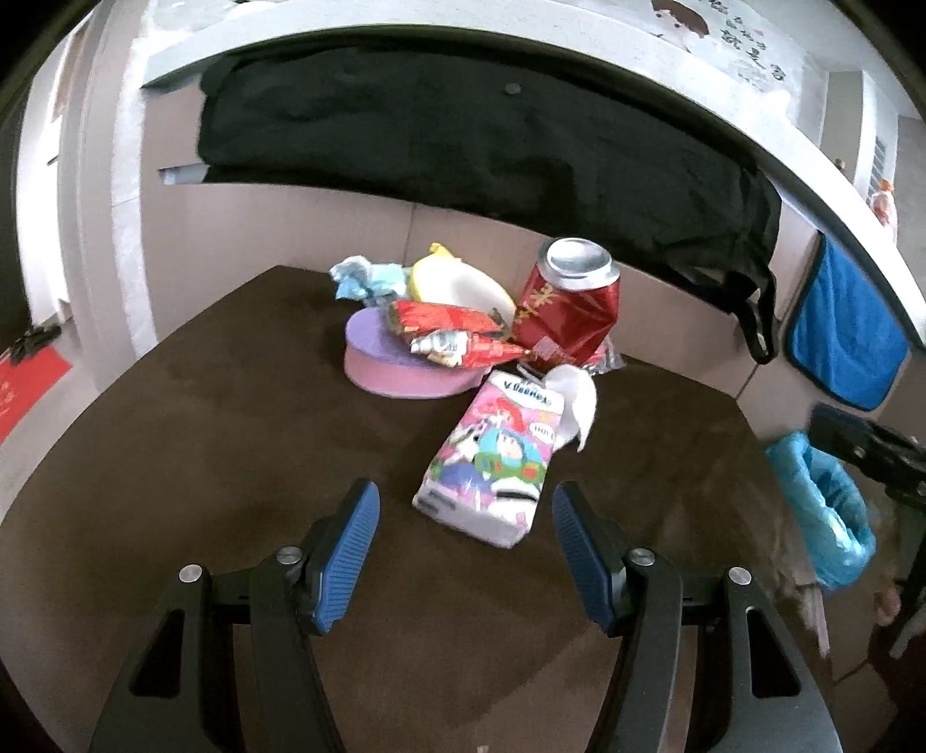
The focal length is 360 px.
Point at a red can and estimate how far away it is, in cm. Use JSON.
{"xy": [567, 309], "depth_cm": 24.6}
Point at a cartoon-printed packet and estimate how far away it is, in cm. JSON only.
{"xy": [484, 482], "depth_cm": 15.8}
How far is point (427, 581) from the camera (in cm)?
13.9
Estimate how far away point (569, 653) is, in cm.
12.0
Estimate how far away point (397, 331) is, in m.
0.227
